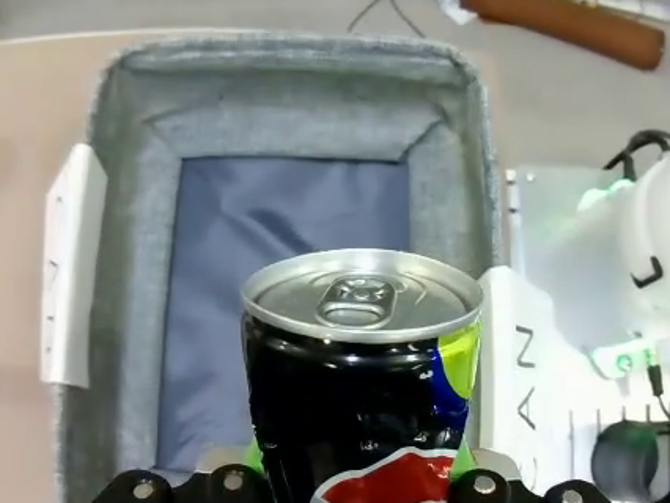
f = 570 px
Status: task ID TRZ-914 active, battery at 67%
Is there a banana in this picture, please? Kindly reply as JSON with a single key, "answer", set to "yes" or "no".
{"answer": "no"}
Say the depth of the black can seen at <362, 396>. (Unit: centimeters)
10.5 centimeters
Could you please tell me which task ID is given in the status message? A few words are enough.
Task ID TRZ-914
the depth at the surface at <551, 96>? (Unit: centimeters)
127.8 centimeters
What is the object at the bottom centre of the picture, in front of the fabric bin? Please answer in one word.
Can
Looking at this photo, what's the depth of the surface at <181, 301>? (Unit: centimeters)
38.0 centimeters
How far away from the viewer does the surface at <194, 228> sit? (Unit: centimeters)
39.4 centimeters
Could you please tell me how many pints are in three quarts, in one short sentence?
There are six pints in three quarts.
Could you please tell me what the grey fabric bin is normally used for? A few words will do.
Storing and organising items
